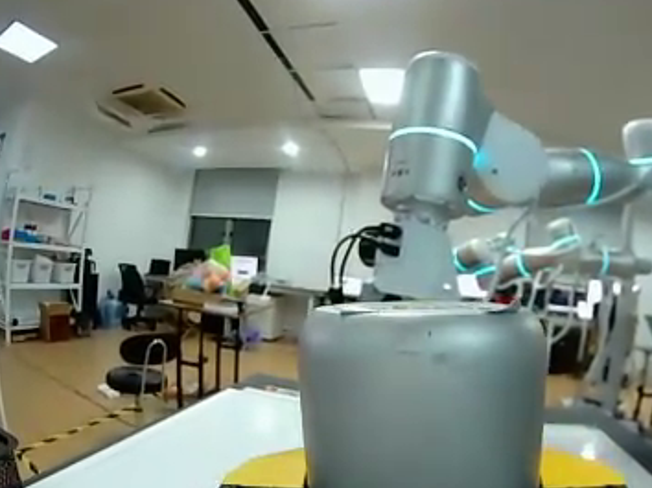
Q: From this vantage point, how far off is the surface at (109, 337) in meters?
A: 4.03 m.
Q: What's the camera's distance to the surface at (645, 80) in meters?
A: 1.94 m.
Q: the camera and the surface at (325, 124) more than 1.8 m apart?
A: Yep.
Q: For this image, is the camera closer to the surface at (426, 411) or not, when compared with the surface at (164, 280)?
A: Yep.
